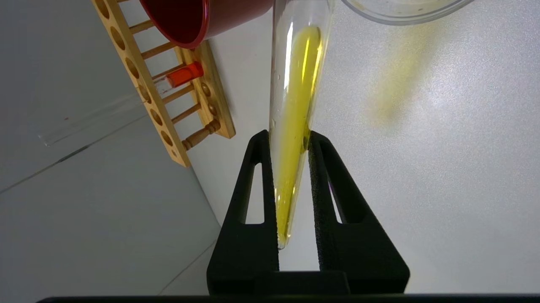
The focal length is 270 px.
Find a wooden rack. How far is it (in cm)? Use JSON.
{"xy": [205, 87], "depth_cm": 35.5}
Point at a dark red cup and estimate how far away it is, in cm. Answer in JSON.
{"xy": [190, 20], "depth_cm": 18.8}
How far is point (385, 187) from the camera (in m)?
0.249
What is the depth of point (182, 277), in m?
0.718
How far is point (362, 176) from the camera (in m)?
0.261
